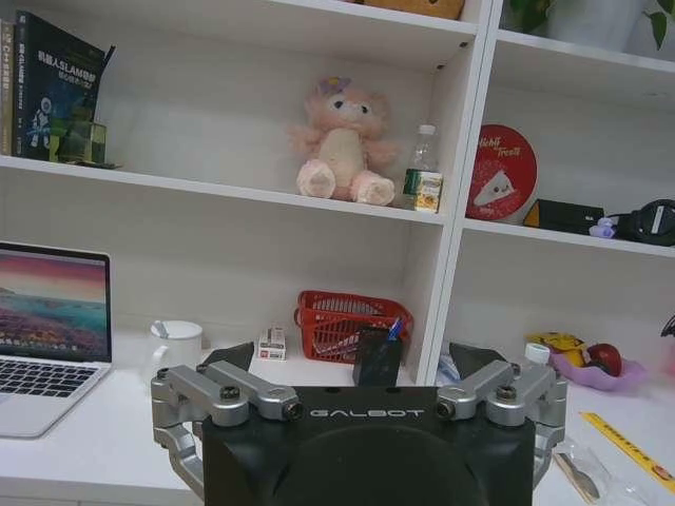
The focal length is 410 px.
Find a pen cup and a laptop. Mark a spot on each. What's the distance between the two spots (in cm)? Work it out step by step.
Pen cup: at (377, 357), depth ≈ 75.8 cm
Laptop: at (47, 337), depth ≈ 69.6 cm
Gap in the image plane ≈ 56.8 cm
Depth gap = 75.8 − 69.6 = 6.2 cm
Total distance = √(gap in the image plane² + depth gap²) = √(56.8² + 6.2²) = 57.1 cm
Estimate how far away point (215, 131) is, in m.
0.961
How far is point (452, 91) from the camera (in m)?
0.828
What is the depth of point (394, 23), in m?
0.732
